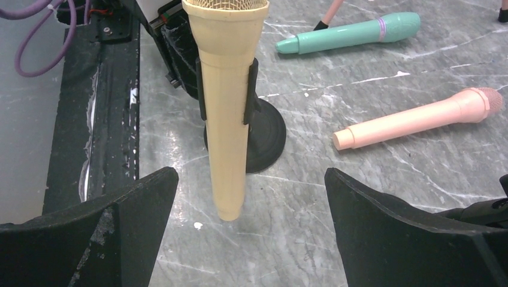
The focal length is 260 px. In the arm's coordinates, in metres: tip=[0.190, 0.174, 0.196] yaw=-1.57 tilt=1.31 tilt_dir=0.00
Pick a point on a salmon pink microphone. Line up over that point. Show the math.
Salmon pink microphone: at (471, 104)
Spot straight below the gripper: (255, 223)
Gap right in the image ≈ 0.289 m
Gap up in the image ≈ 0.148 m
Image right, in the arm's axes = (cos(yaw), sin(yaw)) = (cos(-1.57), sin(-1.57)) = (0.001, -1.000)
Image up, in the arm's axes = (-sin(yaw), cos(yaw)) = (1.000, 0.001)
Move = gap right × image right + gap up × image up = 0.289 × (0.001, -1.000) + 0.148 × (1.000, 0.001) = (0.148, -0.289) m
New position = tip + move = (0.190, 0.174) + (0.148, -0.289) = (0.338, -0.115) m
Length of the move = √(0.148² + (-0.289)²) = 0.325 m
Lined up to begin with (within 0.02 m)? 0.325 ≥ 0.02, so no
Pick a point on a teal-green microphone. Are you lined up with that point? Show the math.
Teal-green microphone: at (396, 27)
Spot straight below the gripper: (255, 223)
Gap right in the image ≈ 0.222 m
Gap up in the image ≈ 0.296 m
Image right, in the arm's axes = (cos(yaw), sin(yaw)) = (cos(-1.57), sin(-1.57)) = (0.001, -1.000)
Image up, in the arm's axes = (-sin(yaw), cos(yaw)) = (1.000, 0.001)
Move = gap right × image right + gap up × image up = 0.222 × (0.001, -1.000) + 0.296 × (1.000, 0.001) = (0.296, -0.222) m
New position = tip + move = (0.190, 0.174) + (0.296, -0.222) = (0.486, -0.048) m
Length of the move = √(0.296² + (-0.222)²) = 0.370 m
Lined up (within 0.02 m)? 0.370 ≥ 0.02, so no
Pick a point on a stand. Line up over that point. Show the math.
Stand: at (267, 155)
Spot straight below the gripper: (255, 223)
Gap right in the image ≈ 0.015 m
Gap up in the image ≈ 0.086 m
Image right, in the arm's axes = (cos(yaw), sin(yaw)) = (cos(-1.57), sin(-1.57)) = (0.001, -1.000)
Image up, in the arm's axes = (-sin(yaw), cos(yaw)) = (1.000, 0.001)
Move = gap right × image right + gap up × image up = 0.015 × (0.001, -1.000) + 0.086 × (1.000, 0.001) = (0.086, -0.015) m
New position = tip + move = (0.190, 0.174) + (0.086, -0.015) = (0.276, 0.159) m
Length of the move = √(0.086² + (-0.015)²) = 0.087 m
Lined up to begin with (within 0.02 m)? 0.087 ≥ 0.02, so no
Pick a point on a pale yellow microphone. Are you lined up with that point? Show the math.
Pale yellow microphone: at (226, 21)
Spot straight below the gripper: (255, 223)
Gap right in the image ≈ -0.012 m
Gap up in the image ≈ 0.070 m
Image right, in the arm's axes = (cos(yaw), sin(yaw)) = (cos(-1.57), sin(-1.57)) = (0.001, -1.000)
Image up, in the arm's axes = (-sin(yaw), cos(yaw)) = (1.000, 0.001)
Move = gap right × image right + gap up × image up = -0.012 × (0.001, -1.000) + 0.070 × (1.000, 0.001) = (0.070, 0.012) m
New position = tip + move = (0.190, 0.174) + (0.070, 0.012) = (0.260, 0.186) m
Length of the move = √(0.070² + 0.012²) = 0.071 m
Lined up (within 0.02 m)? 0.071 ≥ 0.02, so no
